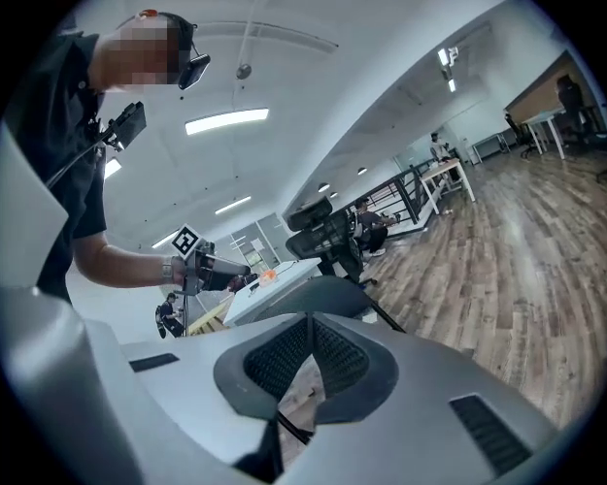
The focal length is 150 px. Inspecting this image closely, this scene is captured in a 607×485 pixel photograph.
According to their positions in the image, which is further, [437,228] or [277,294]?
[437,228]

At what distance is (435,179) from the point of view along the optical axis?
10.415 ft

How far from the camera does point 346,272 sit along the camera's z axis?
119.9 centimetres

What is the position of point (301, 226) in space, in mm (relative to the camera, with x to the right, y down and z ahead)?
(-14, -112, 1016)

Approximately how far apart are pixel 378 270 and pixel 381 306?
28.88 inches

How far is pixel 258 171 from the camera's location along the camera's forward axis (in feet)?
15.119

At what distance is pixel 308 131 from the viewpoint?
290.9 cm

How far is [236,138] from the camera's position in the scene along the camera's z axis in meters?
2.787

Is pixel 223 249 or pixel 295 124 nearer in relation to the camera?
pixel 295 124

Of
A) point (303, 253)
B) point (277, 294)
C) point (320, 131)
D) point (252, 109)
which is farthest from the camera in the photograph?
point (320, 131)

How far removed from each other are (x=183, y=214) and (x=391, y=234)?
5.955 meters

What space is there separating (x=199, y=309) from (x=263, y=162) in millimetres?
5405

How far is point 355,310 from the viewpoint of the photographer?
1.421 feet

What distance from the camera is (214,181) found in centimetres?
380.6

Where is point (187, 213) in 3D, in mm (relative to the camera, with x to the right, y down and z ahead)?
(-3935, -966, 4230)

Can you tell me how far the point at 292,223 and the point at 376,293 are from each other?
1.161 metres

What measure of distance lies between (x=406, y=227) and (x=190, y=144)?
4507mm

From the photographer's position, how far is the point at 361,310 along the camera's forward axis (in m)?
0.437

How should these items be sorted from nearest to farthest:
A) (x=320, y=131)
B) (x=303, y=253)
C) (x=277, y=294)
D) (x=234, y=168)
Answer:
(x=277, y=294)
(x=303, y=253)
(x=320, y=131)
(x=234, y=168)

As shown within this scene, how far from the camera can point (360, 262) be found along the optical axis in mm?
1280

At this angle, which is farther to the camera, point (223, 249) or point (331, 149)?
point (223, 249)

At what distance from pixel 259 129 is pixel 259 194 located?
2785 mm

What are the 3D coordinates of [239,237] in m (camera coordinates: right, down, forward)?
(-2.312, -0.190, 5.063)
